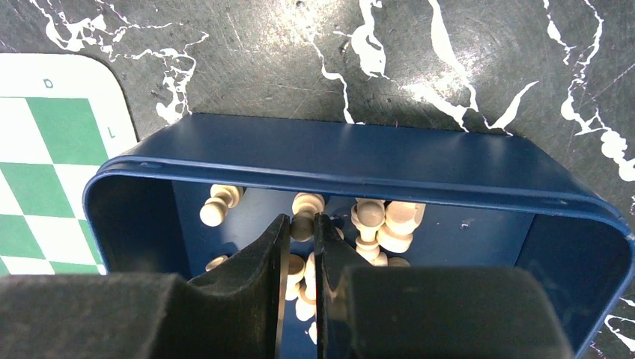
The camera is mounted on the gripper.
[INFO] the board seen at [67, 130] sideways correction (cm; positive means right): -12.3
[INFO] the board approach depth from fingertips (cm): 4.8
[INFO] fingertips → the blue tray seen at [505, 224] (cm): 10.0
